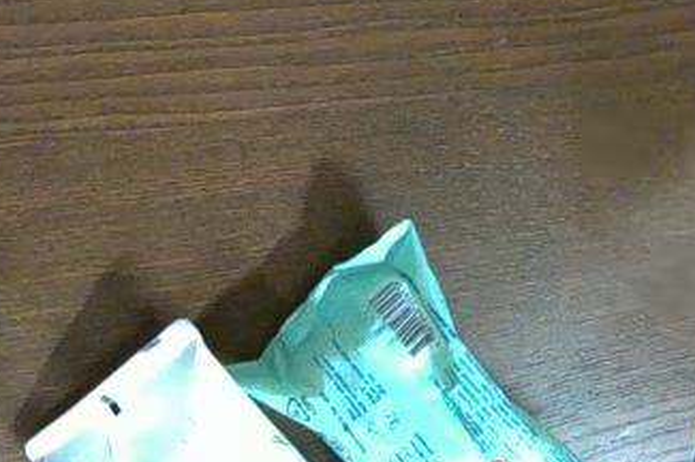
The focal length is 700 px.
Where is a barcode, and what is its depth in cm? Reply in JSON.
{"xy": [396, 306], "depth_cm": 22.0}
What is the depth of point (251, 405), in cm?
21.6
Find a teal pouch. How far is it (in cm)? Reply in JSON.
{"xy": [366, 371], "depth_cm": 21.5}
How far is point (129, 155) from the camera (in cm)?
22.7
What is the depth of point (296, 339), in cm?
22.7
